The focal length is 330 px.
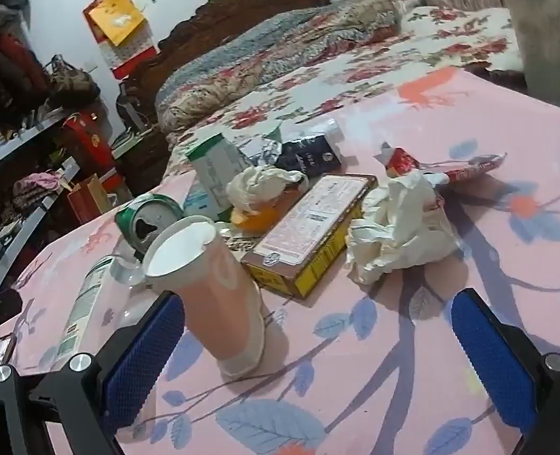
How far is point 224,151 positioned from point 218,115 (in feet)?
3.599

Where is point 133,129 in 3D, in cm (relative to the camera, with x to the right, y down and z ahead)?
(-107.8, -68.2, 211.1)

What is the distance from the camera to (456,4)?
44.91 inches

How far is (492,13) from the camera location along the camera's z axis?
83.8cm

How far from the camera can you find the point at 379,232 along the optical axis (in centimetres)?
18.4

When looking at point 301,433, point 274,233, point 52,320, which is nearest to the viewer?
point 301,433

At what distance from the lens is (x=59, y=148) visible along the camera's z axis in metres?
1.789

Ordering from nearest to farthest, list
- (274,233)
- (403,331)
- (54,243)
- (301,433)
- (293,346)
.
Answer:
(301,433)
(403,331)
(293,346)
(274,233)
(54,243)

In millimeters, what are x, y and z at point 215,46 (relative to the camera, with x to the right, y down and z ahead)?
(-492, -1274, 2034)

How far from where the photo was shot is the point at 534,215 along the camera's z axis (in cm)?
17.7

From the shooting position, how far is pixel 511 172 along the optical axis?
0.715ft

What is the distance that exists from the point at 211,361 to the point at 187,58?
7.644 ft

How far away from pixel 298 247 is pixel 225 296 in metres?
0.070

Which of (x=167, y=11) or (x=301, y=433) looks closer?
(x=301, y=433)

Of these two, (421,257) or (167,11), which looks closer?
(421,257)

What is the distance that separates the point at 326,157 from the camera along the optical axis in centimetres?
33.5

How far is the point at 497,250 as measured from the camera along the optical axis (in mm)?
174

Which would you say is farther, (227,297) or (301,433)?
(227,297)

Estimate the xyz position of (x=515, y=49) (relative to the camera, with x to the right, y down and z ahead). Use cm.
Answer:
(62.9, -48.1, 61.1)

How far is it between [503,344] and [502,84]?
69.4cm

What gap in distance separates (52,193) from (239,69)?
1234mm

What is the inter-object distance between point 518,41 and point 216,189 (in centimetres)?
61.5

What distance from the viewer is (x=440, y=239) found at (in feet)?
0.578
